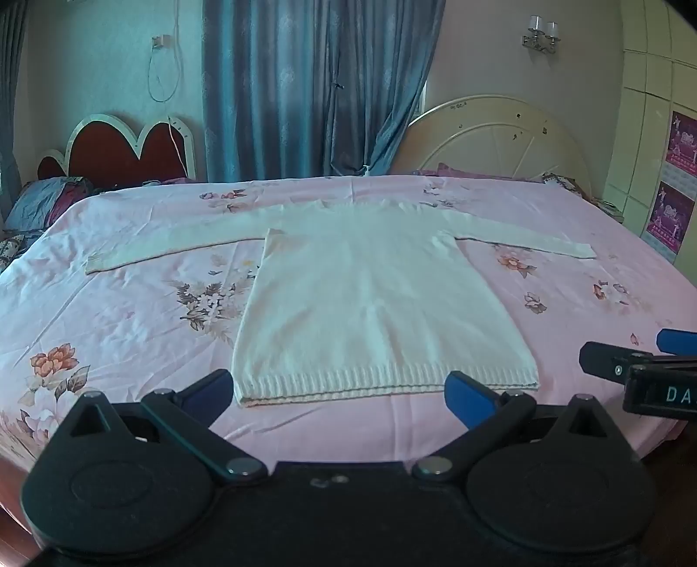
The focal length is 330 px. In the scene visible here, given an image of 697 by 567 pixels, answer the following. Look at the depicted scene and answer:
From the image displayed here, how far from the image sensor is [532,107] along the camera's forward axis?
5.773ft

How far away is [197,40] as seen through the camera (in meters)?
1.384

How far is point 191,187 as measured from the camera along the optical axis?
88.0 cm

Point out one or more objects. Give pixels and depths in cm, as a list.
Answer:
- pink flowered bed sheet [122,314]: 40.9 cm
- white knit sweater [366,297]: 46.1 cm

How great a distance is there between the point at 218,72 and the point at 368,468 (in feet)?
6.933

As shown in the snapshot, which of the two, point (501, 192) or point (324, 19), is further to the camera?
point (324, 19)

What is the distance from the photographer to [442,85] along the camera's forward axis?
5.571 ft

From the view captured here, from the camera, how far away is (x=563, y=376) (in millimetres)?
339

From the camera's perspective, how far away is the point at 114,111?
1533 mm

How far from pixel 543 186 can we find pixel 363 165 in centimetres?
120.9

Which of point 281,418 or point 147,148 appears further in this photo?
point 147,148

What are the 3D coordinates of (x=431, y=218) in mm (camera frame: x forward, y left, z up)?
(722, -211, 179)

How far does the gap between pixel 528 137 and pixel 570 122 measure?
501mm

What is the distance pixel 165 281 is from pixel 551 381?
59.2 cm

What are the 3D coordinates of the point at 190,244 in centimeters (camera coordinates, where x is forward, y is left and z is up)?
(59.4, 30.1, 10.2)

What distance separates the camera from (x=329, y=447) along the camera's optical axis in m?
0.279

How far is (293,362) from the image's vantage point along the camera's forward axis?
0.356m

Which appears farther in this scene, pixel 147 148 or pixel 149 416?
pixel 147 148
